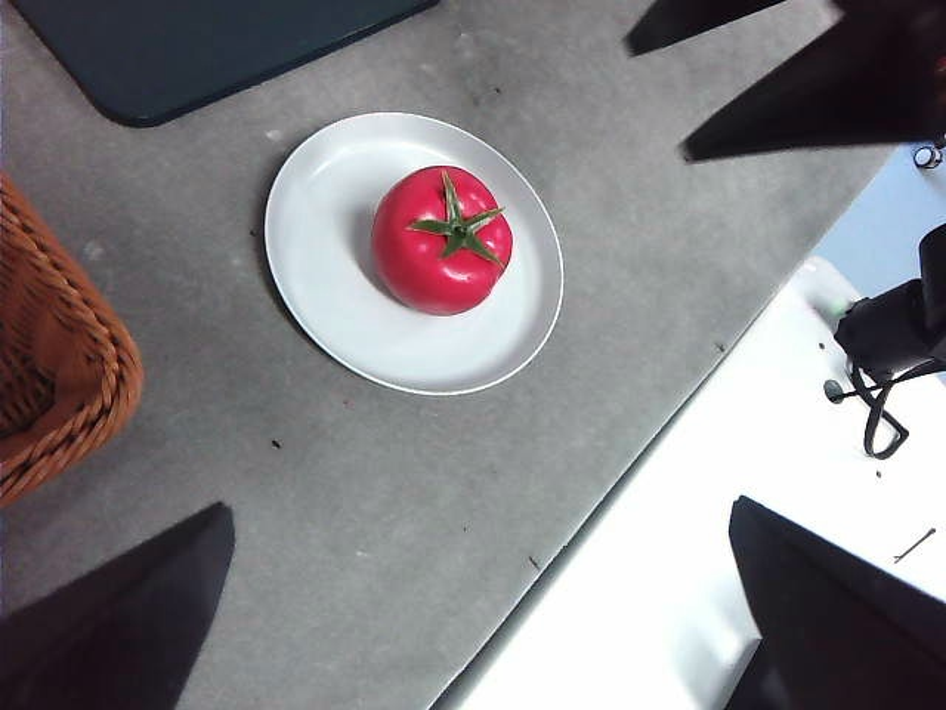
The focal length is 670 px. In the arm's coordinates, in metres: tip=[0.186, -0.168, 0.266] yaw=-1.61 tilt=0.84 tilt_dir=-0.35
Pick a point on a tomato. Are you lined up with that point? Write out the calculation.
Tomato: pixel (441, 244)
Going straight down, the gripper lands at: (325, 613)
Error right in the image ≈ 0.036 m
Error up in the image ≈ 0.185 m
Image right, in the arm's axes = (cos(yaw), sin(yaw)) = (cos(-1.61), sin(-1.61)) = (-0.039, -0.999)
Image up, in the arm's axes = (-sin(yaw), cos(yaw)) = (0.999, -0.039)
Move = error right · image right + error up · image up = 0.036 · (-0.039, -0.999) + 0.185 · (0.999, -0.039) = (0.183, -0.043) m
New position = tip + move = (0.186, -0.168) + (0.183, -0.043) = (0.369, -0.211) m
Length of the move = √(0.183² + (-0.043)²) = 0.188 m
Lined up (within 0.02 m)? 0.188 ≥ 0.02, so no
